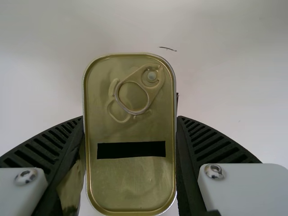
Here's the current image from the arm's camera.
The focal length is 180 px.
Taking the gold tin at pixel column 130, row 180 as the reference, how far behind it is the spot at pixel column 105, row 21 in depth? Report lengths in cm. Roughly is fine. approx. 10 cm
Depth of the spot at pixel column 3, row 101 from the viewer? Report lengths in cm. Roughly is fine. approx. 21 cm
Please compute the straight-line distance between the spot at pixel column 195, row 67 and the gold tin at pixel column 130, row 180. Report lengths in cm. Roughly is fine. approx. 17 cm
